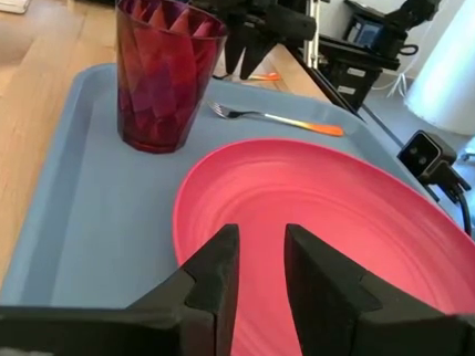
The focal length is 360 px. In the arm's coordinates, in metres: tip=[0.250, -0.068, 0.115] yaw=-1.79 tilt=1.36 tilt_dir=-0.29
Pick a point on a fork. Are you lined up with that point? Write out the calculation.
Fork: at (227, 113)
Spot straight below the gripper: below the picture
Offset right in the picture ≈ 0.016 m
Offset up in the picture ≈ 0.322 m
Picture right, in the arm's axes = (cos(yaw), sin(yaw)) = (cos(-1.79), sin(-1.79)) = (-0.217, -0.976)
Picture up, in the arm's axes = (-sin(yaw), cos(yaw)) = (0.976, -0.217)
Move = offset right × picture right + offset up × picture up = 0.016 × (-0.217, -0.976) + 0.322 × (0.976, -0.217) = (0.311, -0.085) m
Target = tip + move = (0.250, -0.068) + (0.311, -0.085) = (0.561, -0.153) m
Length of the move = √(0.311² + (-0.085)²) = 0.322 m
Lined up (within 0.02 m)? 0.322 ≥ 0.02, so no
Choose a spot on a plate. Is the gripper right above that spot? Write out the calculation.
Plate: at (269, 182)
Spot straight below the gripper: below the picture
Offset right in the picture ≈ 0.058 m
Offset up in the picture ≈ 0.191 m
Picture right, in the arm's axes = (cos(yaw), sin(yaw)) = (cos(-1.79), sin(-1.79)) = (-0.217, -0.976)
Picture up, in the arm's axes = (-sin(yaw), cos(yaw)) = (0.976, -0.217)
Move = offset right × picture right + offset up × picture up = 0.058 × (-0.217, -0.976) + 0.191 × (0.976, -0.217) = (0.174, -0.098) m
Target = tip + move = (0.250, -0.068) + (0.174, -0.098) = (0.424, -0.166) m
Length of the move = √(0.174² + (-0.098)²) = 0.200 m
Lined up (within 0.02 m)? 0.200 ≥ 0.02, so no
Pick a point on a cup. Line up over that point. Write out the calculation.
Cup: at (171, 34)
Spot straight below the gripper: below the picture
Offset right in the picture ≈ -0.055 m
Offset up in the picture ≈ 0.188 m
Picture right, in the arm's axes = (cos(yaw), sin(yaw)) = (cos(-1.79), sin(-1.79)) = (-0.217, -0.976)
Picture up, in the arm's axes = (-sin(yaw), cos(yaw)) = (0.976, -0.217)
Move = offset right × picture right + offset up × picture up = -0.055 × (-0.217, -0.976) + 0.188 × (0.976, -0.217) = (0.195, 0.013) m
Target = tip + move = (0.250, -0.068) + (0.195, 0.013) = (0.445, -0.055) m
Length of the move = √(0.195² + 0.013²) = 0.195 m
Already lined up (within 0.02 m)? 0.195 ≥ 0.02, so no
